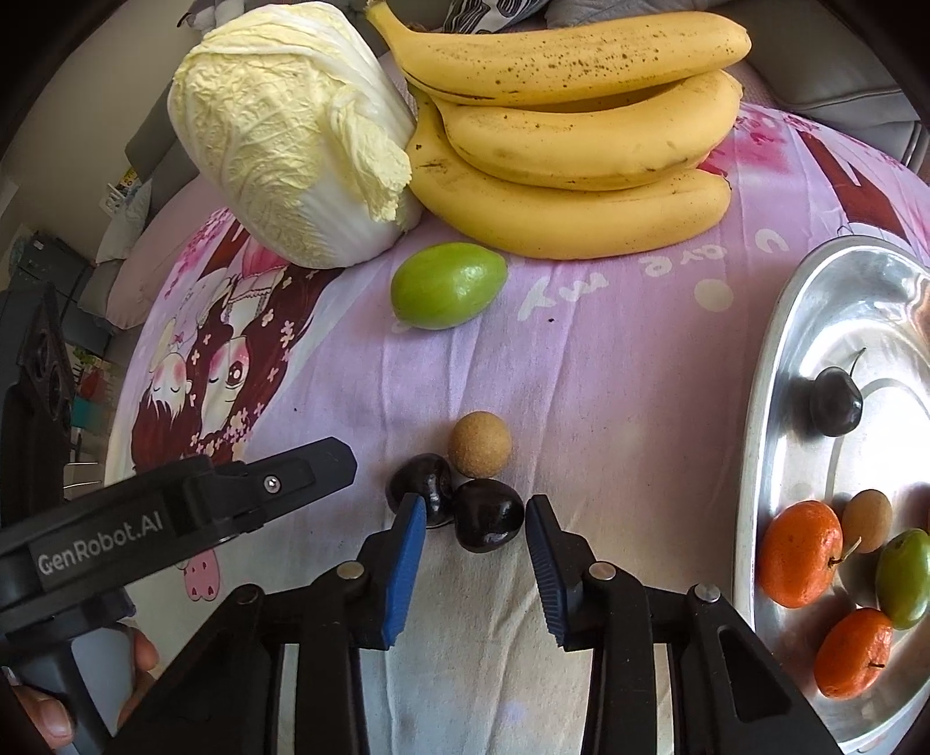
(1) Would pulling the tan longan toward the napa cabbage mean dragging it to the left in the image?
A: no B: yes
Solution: B
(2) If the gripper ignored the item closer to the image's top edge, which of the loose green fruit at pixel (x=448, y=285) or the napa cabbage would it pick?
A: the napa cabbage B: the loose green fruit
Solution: B
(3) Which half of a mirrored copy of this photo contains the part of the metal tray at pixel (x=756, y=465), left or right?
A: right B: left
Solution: B
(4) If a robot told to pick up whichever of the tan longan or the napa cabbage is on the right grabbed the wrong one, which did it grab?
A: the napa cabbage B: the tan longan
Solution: A
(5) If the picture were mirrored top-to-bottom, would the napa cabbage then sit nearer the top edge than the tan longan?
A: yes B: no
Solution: B
